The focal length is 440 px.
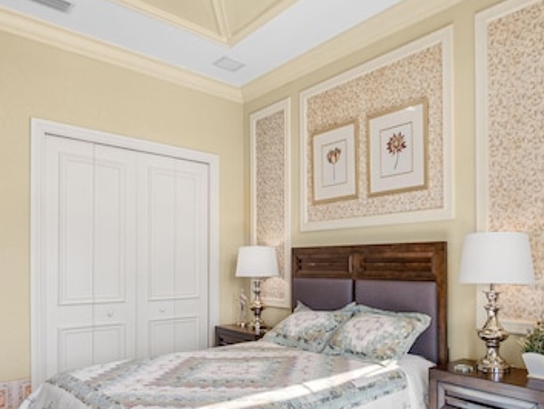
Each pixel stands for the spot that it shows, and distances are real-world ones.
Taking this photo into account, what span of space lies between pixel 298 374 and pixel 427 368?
822mm

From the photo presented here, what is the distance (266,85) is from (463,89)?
2159 mm

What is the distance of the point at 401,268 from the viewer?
116 inches

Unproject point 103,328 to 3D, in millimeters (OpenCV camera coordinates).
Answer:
(-1381, 1058, 3807)

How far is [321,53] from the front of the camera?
3890 millimetres

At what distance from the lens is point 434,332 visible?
8.62ft

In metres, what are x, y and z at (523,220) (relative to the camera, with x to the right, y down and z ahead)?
(1.44, 0.09, 2.38)

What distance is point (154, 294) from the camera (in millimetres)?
4102

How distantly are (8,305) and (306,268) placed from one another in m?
2.23

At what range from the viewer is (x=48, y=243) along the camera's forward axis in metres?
3.66

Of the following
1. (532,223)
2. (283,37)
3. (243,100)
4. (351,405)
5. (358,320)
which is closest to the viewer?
(351,405)

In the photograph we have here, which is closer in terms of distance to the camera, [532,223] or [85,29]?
[532,223]

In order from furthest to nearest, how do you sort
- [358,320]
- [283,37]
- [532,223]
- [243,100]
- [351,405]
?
[243,100], [283,37], [358,320], [532,223], [351,405]

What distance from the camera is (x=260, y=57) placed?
164 inches

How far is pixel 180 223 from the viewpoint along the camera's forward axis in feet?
14.2

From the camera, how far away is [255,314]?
3.98 m

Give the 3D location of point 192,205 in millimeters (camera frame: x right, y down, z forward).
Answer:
(-727, 40, 4427)

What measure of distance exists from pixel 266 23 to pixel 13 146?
81.5 inches

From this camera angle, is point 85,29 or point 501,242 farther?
point 85,29

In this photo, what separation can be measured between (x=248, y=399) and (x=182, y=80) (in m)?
3.36

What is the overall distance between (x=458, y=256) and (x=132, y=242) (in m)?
2.74

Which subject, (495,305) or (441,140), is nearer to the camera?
(495,305)

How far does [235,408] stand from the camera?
1.75m
